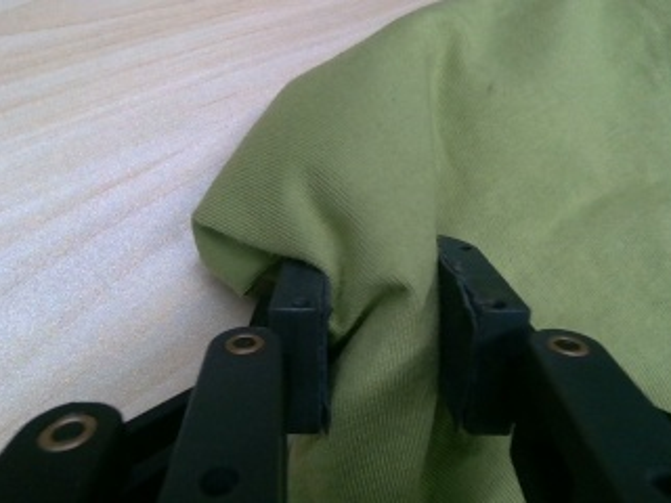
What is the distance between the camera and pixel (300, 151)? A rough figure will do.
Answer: It's about 9 centimeters away.
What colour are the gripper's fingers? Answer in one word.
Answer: Black
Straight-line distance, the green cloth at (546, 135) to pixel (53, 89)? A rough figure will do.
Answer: Straight line: 15 centimeters.
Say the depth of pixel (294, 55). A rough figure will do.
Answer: Somewhere near 14 centimeters.
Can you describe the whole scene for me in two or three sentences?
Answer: A black two-fingered gripper reaches in from the bottom of the view, with a bunched fold of green fabric between its fingers. The fabric lies on a pale surface with a wood-grain look. Nothing else is on the visible part of the surface.
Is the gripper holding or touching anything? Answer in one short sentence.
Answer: Yes, a fold of green cloth is between its fingers.
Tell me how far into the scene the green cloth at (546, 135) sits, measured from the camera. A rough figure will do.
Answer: That's 15 centimeters.
